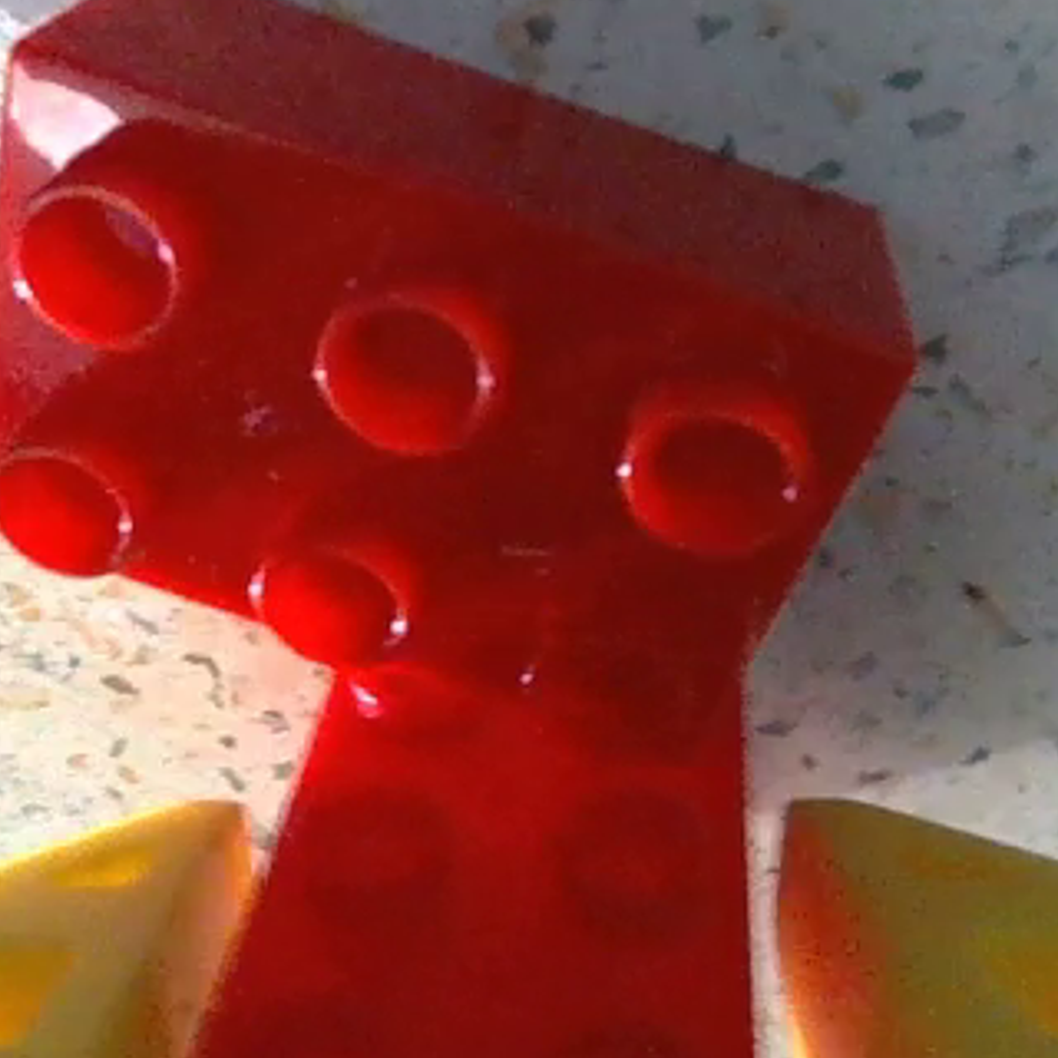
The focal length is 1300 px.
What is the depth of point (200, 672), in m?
0.11
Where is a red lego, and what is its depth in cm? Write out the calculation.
Position in the image: (494, 950)
Endpoints: (252, 917), (745, 917)
Size in the image = 745 − 252 = 493 px
Physical size ≈ 2.8 cm
Distance from the camera = focal length × physical size / size in the image = 1300 × 2.8 / 493 = 7.4 cm
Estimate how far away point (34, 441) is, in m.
0.07
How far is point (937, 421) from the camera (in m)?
0.09
